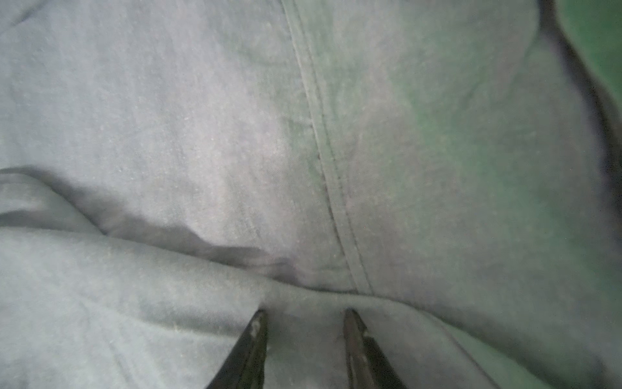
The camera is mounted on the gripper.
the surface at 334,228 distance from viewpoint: 3.8 in
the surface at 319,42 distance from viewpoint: 3.7 in
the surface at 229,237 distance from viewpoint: 4.0 in
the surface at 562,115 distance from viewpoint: 3.2 in
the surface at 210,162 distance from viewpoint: 4.1 in
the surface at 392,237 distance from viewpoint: 3.7 in
